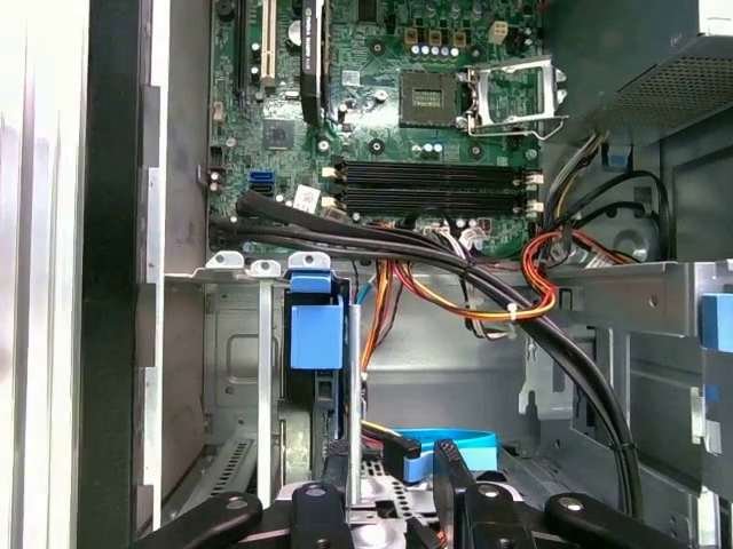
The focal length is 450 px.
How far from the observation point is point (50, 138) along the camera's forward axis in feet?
1.078

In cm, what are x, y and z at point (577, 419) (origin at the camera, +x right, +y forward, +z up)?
(15.9, 33.9, -10.5)

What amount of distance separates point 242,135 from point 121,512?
0.249m

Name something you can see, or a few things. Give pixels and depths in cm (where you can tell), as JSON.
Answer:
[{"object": "motherboard", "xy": [434, 114], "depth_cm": 33.6}, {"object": "blue flat cable", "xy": [458, 438]}]

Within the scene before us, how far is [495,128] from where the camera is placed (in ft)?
1.117

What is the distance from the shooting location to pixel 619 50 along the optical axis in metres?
0.263

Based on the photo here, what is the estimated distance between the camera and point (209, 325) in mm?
333

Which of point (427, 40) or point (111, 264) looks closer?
point (111, 264)

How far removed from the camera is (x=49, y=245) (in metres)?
0.327

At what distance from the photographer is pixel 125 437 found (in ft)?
0.535

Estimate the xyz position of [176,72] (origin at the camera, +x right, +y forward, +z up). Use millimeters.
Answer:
(-106, 251, 116)

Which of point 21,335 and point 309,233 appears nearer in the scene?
point 309,233

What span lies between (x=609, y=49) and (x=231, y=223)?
0.833ft

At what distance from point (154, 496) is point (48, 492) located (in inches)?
8.91

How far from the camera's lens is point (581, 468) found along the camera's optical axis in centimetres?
28.9

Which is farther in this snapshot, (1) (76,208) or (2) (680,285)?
(1) (76,208)

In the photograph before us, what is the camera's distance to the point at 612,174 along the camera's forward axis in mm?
358

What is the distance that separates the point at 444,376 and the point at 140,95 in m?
0.275
